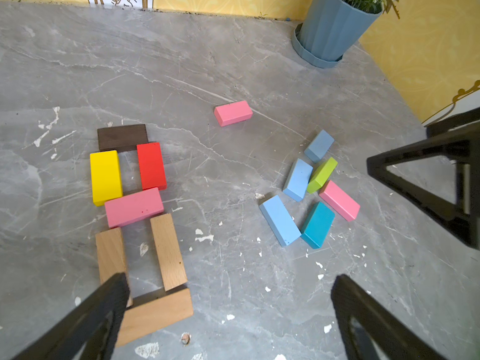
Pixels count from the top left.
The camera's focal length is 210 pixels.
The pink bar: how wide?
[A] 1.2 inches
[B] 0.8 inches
A
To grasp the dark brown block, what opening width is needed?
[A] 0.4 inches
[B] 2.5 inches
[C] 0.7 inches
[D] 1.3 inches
D
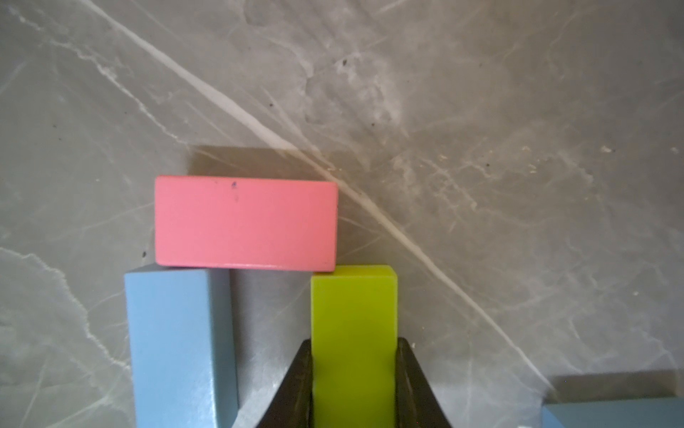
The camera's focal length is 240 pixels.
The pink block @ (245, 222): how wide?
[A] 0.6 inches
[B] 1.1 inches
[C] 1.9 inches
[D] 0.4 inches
B
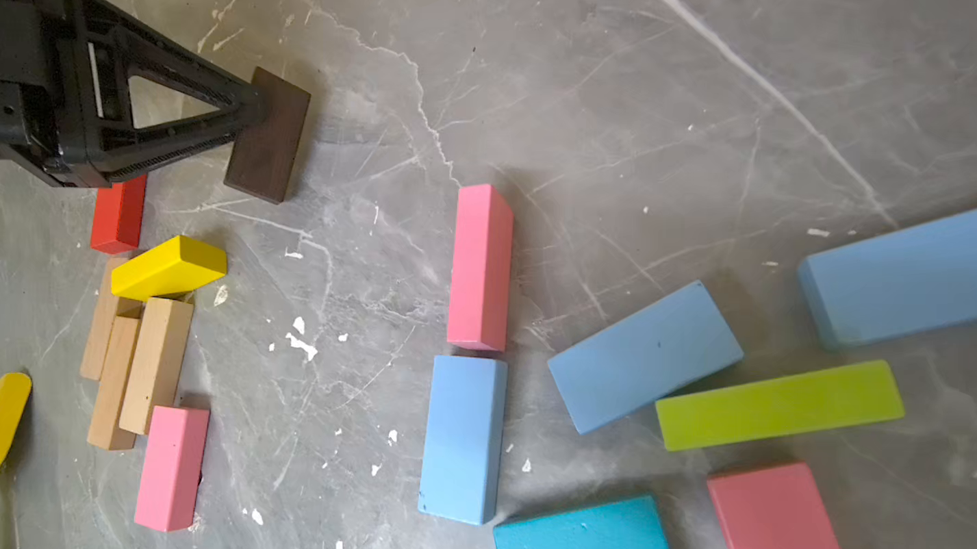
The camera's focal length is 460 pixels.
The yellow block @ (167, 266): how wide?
1.3 inches
